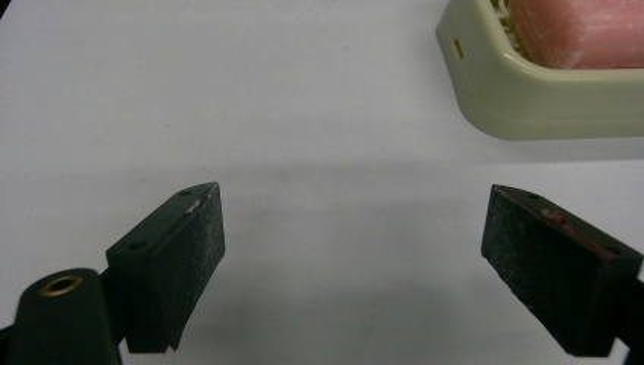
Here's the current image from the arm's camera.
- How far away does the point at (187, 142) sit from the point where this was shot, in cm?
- 13.9 centimeters
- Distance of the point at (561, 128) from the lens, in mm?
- 137 millimeters
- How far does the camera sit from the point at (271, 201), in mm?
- 127 millimeters
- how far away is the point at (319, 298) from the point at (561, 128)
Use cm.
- 12.2 centimeters
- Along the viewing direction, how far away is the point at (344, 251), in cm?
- 11.8 centimeters
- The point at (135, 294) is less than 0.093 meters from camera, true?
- Yes
